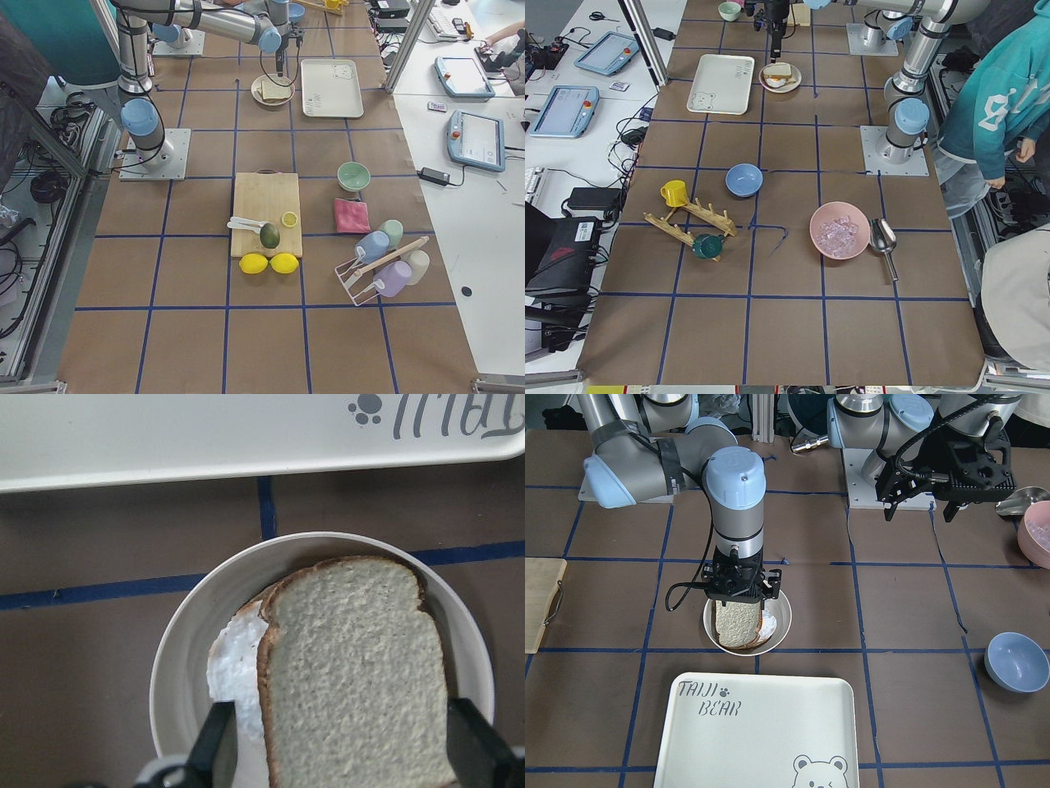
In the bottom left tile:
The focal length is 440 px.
(1) Quick one: fingertip distance to the bread at [353, 675]?
Solution: 0.077 meters
